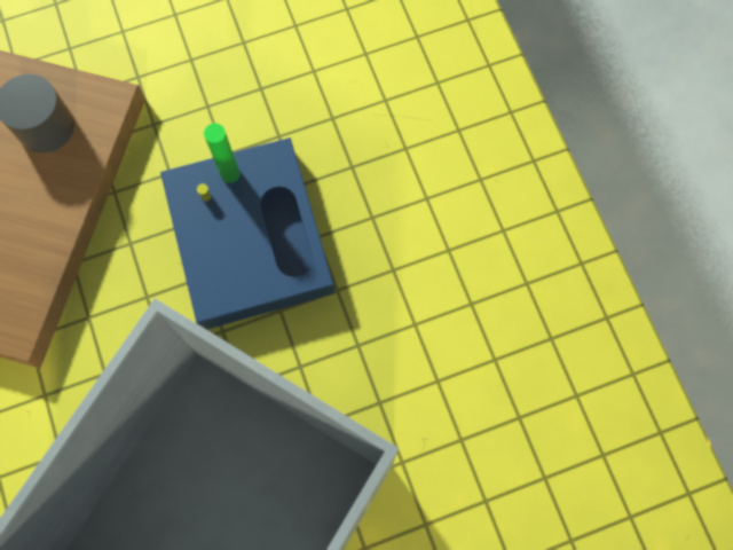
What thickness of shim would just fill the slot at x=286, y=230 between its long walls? around 17 millimetres
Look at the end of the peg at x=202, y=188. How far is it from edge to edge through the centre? around 5 millimetres
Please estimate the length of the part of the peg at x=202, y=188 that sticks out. around 9 millimetres
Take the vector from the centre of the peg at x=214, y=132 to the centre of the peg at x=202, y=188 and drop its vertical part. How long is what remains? around 15 millimetres
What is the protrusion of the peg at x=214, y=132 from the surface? around 42 millimetres
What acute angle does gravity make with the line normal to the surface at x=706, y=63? around 0 degrees
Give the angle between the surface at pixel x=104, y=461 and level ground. around 90 degrees
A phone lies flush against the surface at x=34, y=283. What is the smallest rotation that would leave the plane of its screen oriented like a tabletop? around 0 degrees
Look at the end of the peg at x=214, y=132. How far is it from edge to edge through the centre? around 9 millimetres
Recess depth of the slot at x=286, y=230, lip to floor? around 12 millimetres
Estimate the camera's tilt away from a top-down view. around 17 degrees
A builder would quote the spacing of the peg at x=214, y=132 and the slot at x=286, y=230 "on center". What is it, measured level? around 38 millimetres
